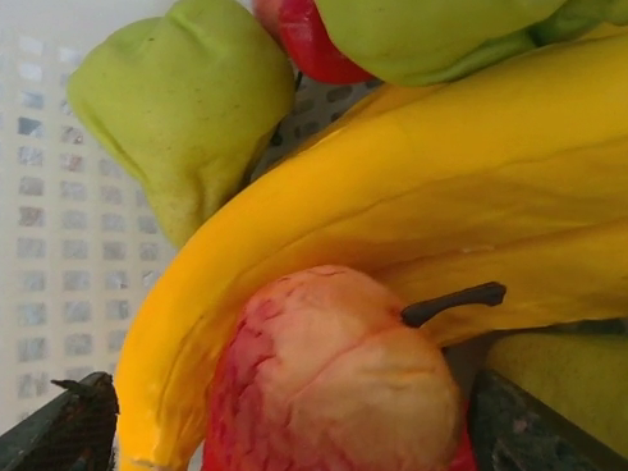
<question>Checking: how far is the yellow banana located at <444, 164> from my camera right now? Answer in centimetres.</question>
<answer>9.6 cm</answer>
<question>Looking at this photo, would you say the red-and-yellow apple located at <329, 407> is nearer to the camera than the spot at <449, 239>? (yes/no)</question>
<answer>Yes</answer>
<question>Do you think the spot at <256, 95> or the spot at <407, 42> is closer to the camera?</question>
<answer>The spot at <407, 42></answer>
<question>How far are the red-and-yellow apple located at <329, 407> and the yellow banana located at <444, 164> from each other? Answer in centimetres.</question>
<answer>4.9 cm</answer>
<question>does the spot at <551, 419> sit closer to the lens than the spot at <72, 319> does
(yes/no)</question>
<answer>Yes</answer>
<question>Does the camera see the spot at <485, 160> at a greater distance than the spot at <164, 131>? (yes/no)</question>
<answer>No</answer>
